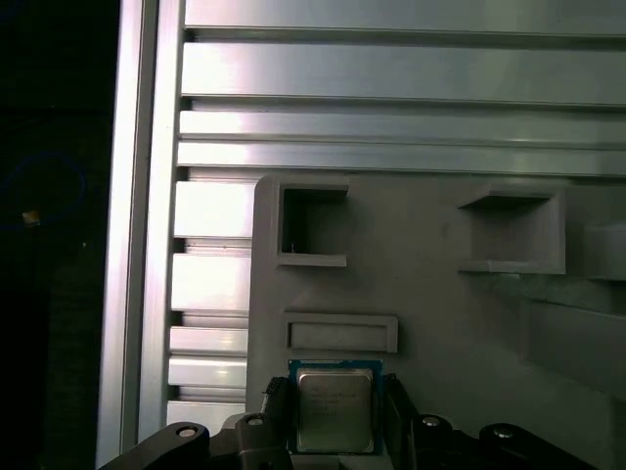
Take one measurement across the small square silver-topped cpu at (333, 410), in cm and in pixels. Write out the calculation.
Real size ~ 2.7 cm
Edges: (298, 410), (371, 410)
Size in pixels = 371 - 298 = 73 px
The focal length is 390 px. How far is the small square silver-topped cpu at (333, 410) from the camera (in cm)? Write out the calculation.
Depth = focal length * real size / size in pixels = 390 * 2.7 / 73 = 14.4 cm
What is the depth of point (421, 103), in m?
0.217
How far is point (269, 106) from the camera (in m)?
0.219
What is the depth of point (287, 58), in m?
0.219
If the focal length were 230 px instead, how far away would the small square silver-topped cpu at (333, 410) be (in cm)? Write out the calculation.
Depth = focal length * real size / size in pixels = 230 * 2.7 / 73 = 8.5 cm
